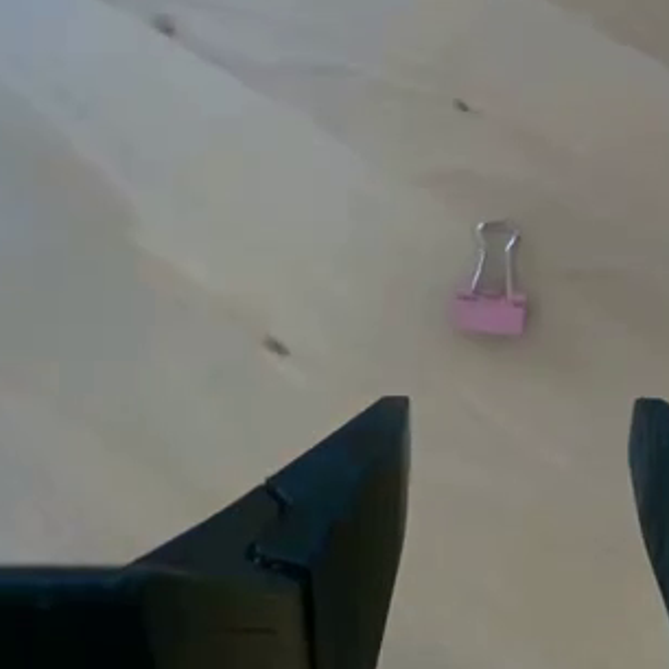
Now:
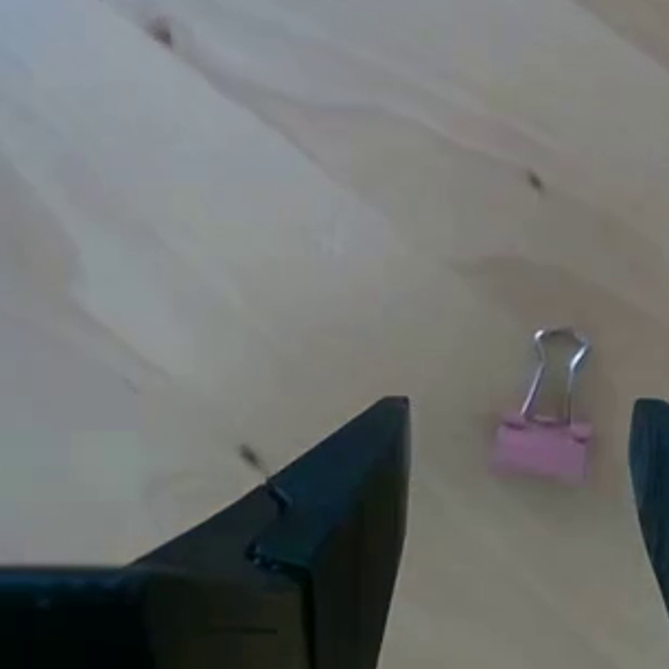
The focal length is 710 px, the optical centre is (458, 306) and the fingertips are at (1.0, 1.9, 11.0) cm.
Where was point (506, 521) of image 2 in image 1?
[468, 373]
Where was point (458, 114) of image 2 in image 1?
[403, 66]
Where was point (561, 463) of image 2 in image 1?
[505, 325]
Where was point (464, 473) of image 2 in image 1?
[432, 339]
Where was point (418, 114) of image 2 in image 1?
[371, 68]
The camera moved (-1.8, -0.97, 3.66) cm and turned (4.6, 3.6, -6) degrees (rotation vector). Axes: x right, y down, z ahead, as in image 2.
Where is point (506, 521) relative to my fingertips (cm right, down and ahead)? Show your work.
In image 1: (468, 373)
Lens distortion: small
Corrected for the turn = (468, 373) rotated by (-4.6, -3.6, 6) degrees = (413, 429)
Parallax in x = 413 − 506 = -93 px
Pixels from centre = 413 − 458 = -45 px
Depth = (focal length × move right − pixels from centre × move ahead) ÷ parallax = (710 × (-1.8) − (-45) × 3.66) ÷ (-93) = (-1278 − (-164.7)) ÷ (-93) = -1113.3 ÷ (-93) = 12.0 cm
Right of the camera = (x − centre x) × depth ÷ focal length = (506 − 458) × 12.0 ÷ 710 = 0.8 cm
Down from the camera = (y − centre y) × depth ÷ focal length = (521 − 306) × 12.0 ÷ 710 = 3.6 cm
Offset = (right, down, depth) − fingertips = (0.8, 3.6, 12.0) − (1.0, 1.9, 11.0) = (-0.2, 1.7, 1.0) cm
Would the fingertips close on that exact spot? no
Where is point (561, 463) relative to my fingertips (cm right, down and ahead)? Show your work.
In image 1: (505, 325)
Lens distortion: small
Corrected for the turn = (505, 325) rotated by (-4.6, -3.6, 6) degrees = (455, 385)
Parallax in x = 455 − 561 = -106 px
Pixels from centre = 455 − 458 = -3 px
Depth = (focal length × move right − pixels from centre × move ahead) ÷ parallax = (710 × (-1.8) − (-3) × 3.66) ÷ (-106) = (-1278 − (-10.98)) ÷ (-106) = -1267.02 ÷ (-106) = 12.0 cm
Right of the camera = (x − centre x) × depth ÷ focal length = (561 − 458) × 12.0 ÷ 710 = 1.7 cm
Down from the camera = (y − centre y) × depth ÷ focal length = (463 − 306) × 12.0 ÷ 710 = 2.7 cm
Offset = (right, down, depth) − fingertips = (1.7, 2.7, 12.0) − (1.0, 1.9, 11.0) = (0.7, 0.8, 1.0) cm
Would the fingertips close on that exact spot? maybe
